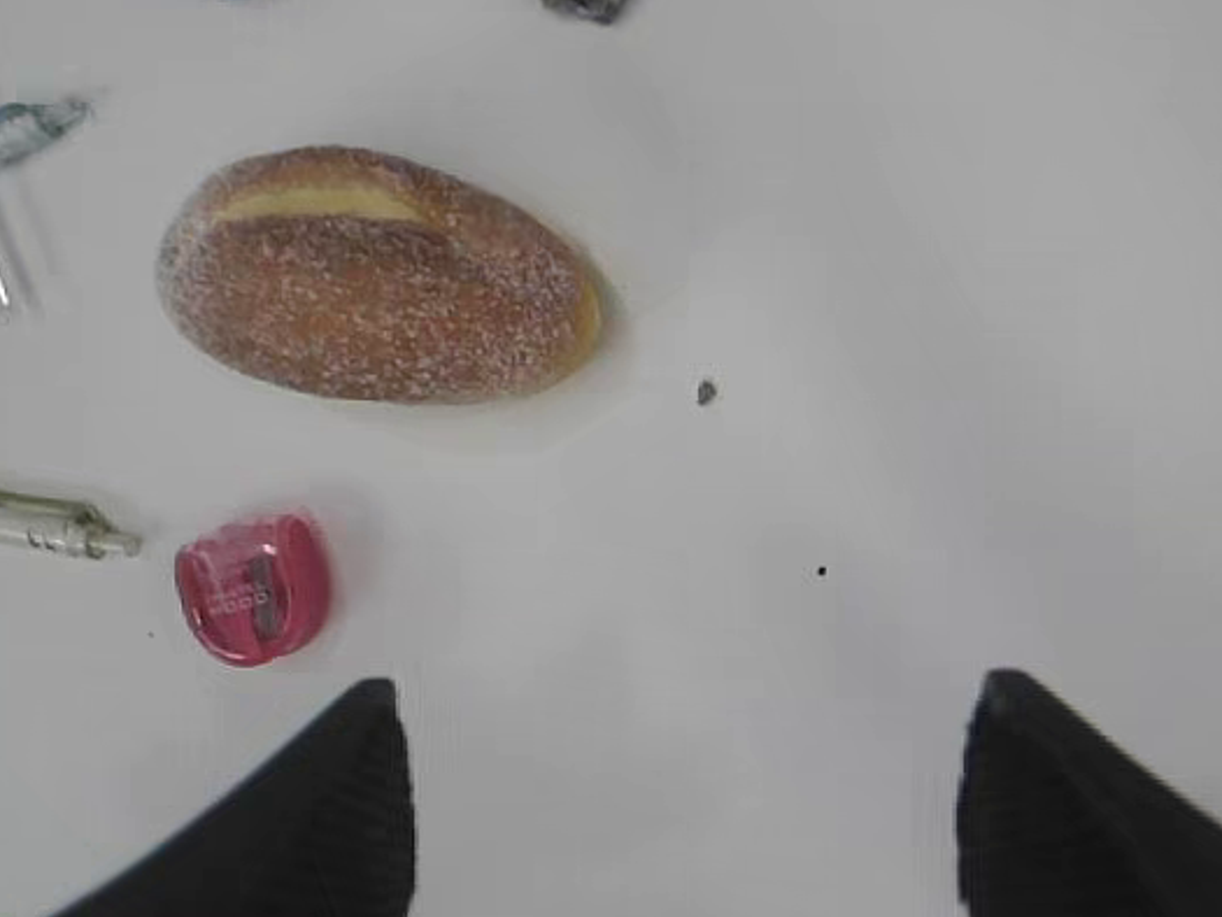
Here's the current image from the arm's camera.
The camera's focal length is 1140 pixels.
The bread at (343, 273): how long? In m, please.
Approx. 0.111 m.
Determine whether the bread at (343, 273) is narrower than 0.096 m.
Yep.
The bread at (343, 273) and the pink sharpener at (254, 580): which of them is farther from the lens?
The pink sharpener.
